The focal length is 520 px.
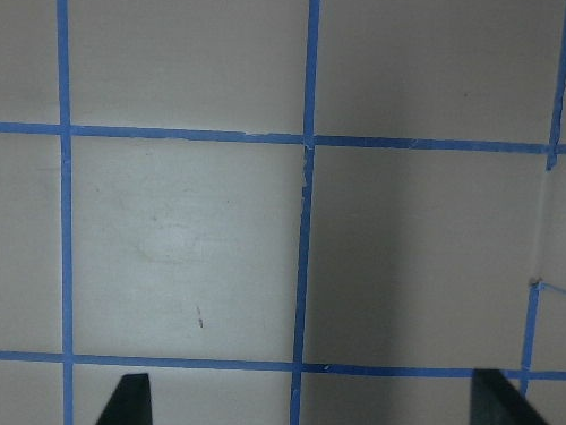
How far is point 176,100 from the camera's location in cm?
50.6

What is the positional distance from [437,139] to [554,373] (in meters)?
0.282

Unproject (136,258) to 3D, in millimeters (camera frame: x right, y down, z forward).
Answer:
(-150, 47, 534)

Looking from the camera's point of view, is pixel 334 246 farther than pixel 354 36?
Yes

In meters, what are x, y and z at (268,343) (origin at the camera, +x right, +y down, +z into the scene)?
(-0.015, 0.137, 0.555)

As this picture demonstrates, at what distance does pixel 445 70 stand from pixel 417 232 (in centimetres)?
16.2

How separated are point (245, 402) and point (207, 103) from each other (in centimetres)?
31.6

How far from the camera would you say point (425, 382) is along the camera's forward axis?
0.569m

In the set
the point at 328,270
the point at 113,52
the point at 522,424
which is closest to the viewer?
the point at 522,424

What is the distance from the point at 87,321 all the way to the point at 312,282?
0.237 meters

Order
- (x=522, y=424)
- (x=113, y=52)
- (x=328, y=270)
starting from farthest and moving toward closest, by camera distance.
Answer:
(x=328, y=270)
(x=113, y=52)
(x=522, y=424)

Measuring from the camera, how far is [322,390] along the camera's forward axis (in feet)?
1.859

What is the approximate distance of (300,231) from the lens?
1.753 ft

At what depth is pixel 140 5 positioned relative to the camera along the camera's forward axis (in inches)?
19.22

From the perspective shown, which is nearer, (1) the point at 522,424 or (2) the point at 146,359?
(1) the point at 522,424

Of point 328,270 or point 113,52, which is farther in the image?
point 328,270

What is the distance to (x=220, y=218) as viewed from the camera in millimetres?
529

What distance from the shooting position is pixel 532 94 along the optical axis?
51.6 centimetres

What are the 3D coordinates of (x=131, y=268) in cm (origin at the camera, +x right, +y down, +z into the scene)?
(-15.5, 5.7, 53.5)

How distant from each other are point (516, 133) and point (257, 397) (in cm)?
37.9

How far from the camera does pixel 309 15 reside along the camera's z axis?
1.625 ft

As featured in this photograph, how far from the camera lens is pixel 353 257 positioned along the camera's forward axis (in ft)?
1.776

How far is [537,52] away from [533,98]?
0.141 ft
